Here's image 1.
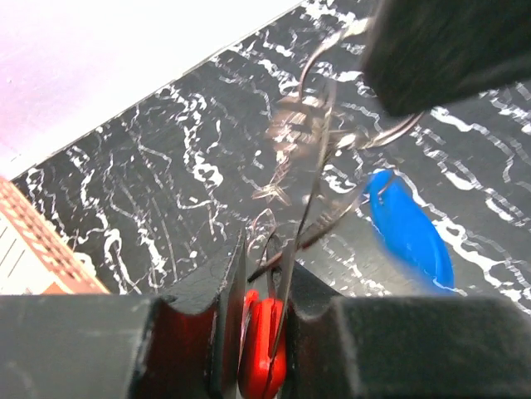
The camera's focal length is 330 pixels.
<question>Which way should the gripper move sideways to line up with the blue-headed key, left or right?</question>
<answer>right</answer>
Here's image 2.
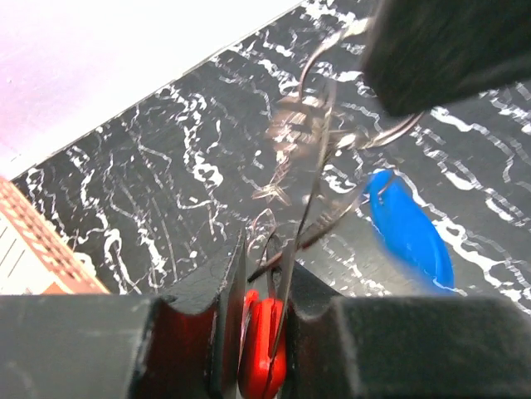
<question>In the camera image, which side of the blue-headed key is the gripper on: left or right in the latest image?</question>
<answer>left</answer>
